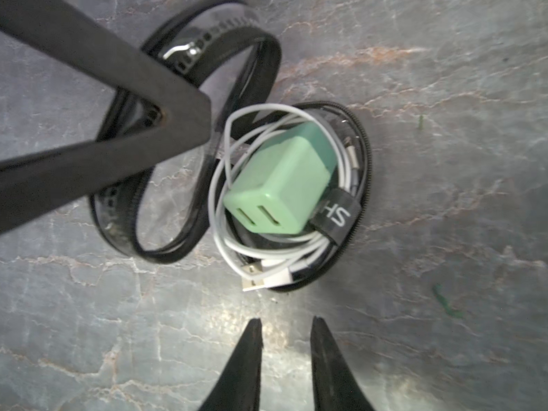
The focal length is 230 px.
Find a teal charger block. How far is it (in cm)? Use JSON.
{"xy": [272, 197], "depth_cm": 8.9}
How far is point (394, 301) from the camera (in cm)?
12.6
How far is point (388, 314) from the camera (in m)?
0.126
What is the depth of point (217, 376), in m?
0.144
